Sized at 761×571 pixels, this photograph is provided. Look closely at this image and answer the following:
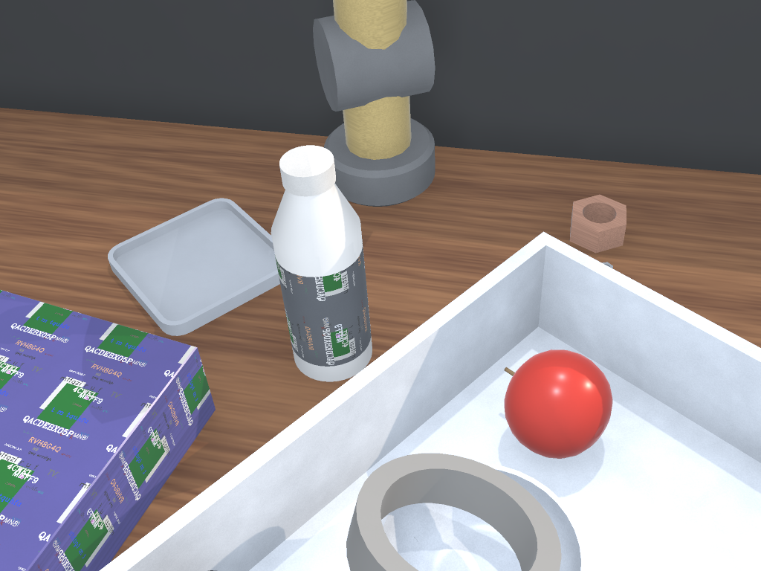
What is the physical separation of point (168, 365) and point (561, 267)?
9.55 inches

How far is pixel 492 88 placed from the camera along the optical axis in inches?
27.65

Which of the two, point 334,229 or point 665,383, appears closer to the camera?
point 334,229

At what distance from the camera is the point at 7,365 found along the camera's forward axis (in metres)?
0.511

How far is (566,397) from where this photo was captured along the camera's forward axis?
0.470 metres

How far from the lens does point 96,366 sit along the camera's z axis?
506mm

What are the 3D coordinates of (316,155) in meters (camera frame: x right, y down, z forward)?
(-0.035, -0.071, 0.482)

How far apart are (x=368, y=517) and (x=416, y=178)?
34.2 cm

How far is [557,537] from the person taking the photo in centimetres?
41.9

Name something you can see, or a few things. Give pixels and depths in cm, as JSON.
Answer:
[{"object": "tray", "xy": [197, 265], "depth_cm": 65.2}, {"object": "bottle", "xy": [321, 268], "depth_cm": 49.9}]

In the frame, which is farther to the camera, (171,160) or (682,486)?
(171,160)

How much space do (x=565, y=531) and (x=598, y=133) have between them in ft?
1.210

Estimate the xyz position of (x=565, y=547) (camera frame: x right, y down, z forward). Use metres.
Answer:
(0.094, 0.133, 0.446)

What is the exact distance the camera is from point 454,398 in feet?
1.793

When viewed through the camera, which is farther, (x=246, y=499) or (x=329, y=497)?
(x=329, y=497)

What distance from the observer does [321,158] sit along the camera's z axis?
480 millimetres

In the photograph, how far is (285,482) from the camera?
452mm

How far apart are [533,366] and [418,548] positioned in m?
0.117
